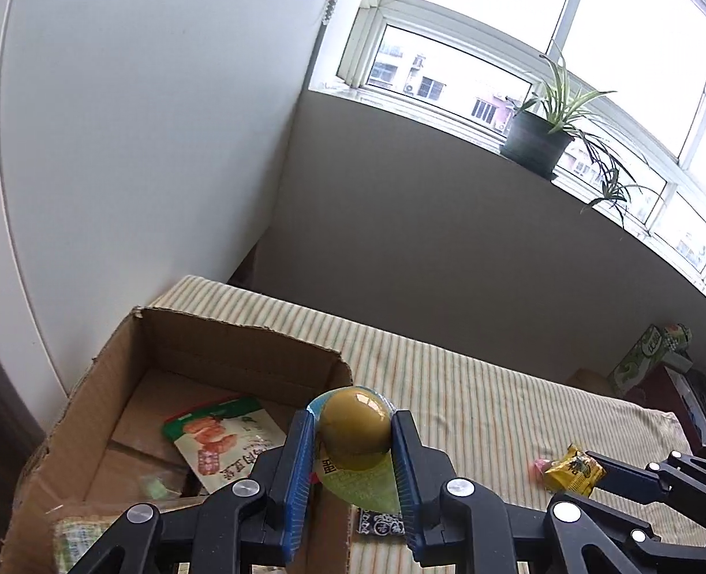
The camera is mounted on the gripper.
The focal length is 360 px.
[request] How far does the yellow jelly cup at x=357, y=428 sit from pixel x=355, y=478 in inches? Just the number.
[reply] 0.7
[request] Let me know the depth of the yellow jelly cup at x=357, y=428. I need it in inches. Just the number.
[reply] 4.2
[request] depth of the cardboard box at x=221, y=362
I need it in inches. Just the number.
[reply] 9.9
[request] What distance is pixel x=424, y=424 from the camera at in inches? Just the number.
[reply] 11.5
[request] Give me the depth of pixel x=227, y=156. I need it in inches. Just the number.
[reply] 16.2
[request] Is it the case that pixel x=375, y=125 lies farther from the camera than pixel x=421, y=459? (yes/no)
[reply] Yes.
[request] Find the distance between the cardboard box at x=221, y=362 and pixel x=227, y=156. I need it in inches. Just the number.
[reply] 11.1
